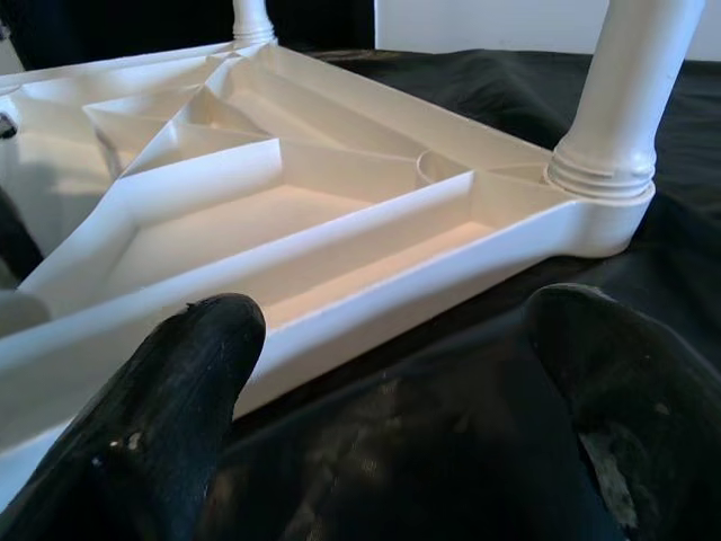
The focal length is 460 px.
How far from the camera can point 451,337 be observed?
6.81 inches

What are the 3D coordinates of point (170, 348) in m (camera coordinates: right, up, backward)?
(-0.030, -0.013, -0.071)

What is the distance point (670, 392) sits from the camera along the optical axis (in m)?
0.062

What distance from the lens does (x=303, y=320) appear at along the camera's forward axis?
0.464ft

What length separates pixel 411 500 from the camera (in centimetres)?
12.7

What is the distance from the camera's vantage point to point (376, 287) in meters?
0.153

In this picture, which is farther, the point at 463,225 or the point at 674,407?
the point at 463,225

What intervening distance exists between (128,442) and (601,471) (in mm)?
73

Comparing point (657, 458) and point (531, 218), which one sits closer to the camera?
point (657, 458)

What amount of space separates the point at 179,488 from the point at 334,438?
0.085 m

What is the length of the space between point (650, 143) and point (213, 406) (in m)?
0.208

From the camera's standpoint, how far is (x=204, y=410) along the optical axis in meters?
0.070

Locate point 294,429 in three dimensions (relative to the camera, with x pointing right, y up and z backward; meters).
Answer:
(-0.021, -0.053, -0.146)

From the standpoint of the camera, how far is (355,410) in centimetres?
15.1

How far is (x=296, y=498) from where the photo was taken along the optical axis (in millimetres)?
130

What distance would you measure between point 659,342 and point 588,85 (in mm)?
161

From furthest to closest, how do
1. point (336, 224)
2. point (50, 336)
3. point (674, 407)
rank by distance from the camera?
point (336, 224), point (50, 336), point (674, 407)

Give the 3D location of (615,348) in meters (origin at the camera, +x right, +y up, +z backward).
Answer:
(0.041, -0.013, -0.073)

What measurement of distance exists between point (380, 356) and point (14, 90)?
0.338 meters

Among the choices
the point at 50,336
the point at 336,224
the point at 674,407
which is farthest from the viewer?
the point at 336,224

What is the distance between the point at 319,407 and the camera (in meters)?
0.152

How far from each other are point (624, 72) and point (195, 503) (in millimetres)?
202
